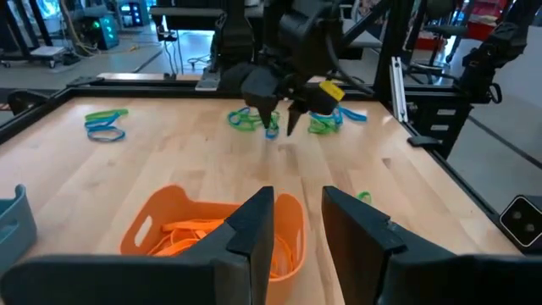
the dark teal basket seen at x=18, y=224 left/right of gripper: Left.
TCP correction for the orange basket seen at x=170, y=207: Left: 12.0 cm, then down: 9.7 cm.
gripper advance needed to reach the orange basket seen at x=170, y=207: 15.8 cm.
TCP to the dark teal basket seen at x=18, y=224 along tool axis: 12.7 cm.
